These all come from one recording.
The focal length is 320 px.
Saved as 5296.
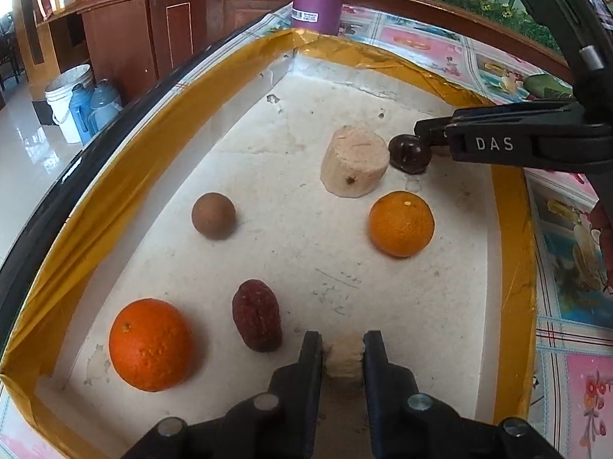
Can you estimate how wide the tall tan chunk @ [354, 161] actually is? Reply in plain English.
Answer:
A gripper closing on the tall tan chunk @ [354, 161] needs an opening of about 3.3 cm.
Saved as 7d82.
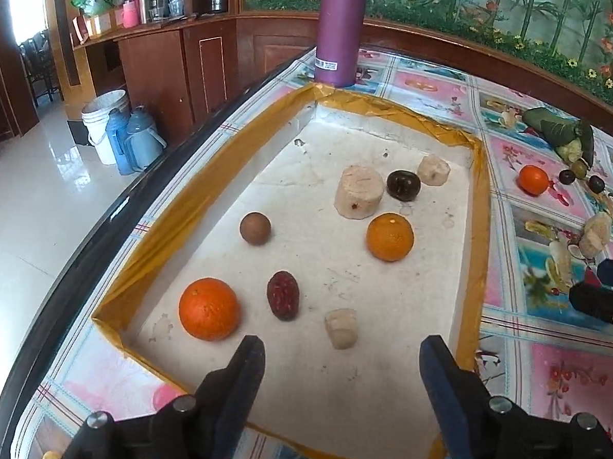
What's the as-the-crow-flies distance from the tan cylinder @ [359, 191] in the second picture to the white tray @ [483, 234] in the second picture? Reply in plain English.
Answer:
The real-world distance between the tan cylinder @ [359, 191] in the second picture and the white tray @ [483, 234] in the second picture is approximately 9.1 cm.
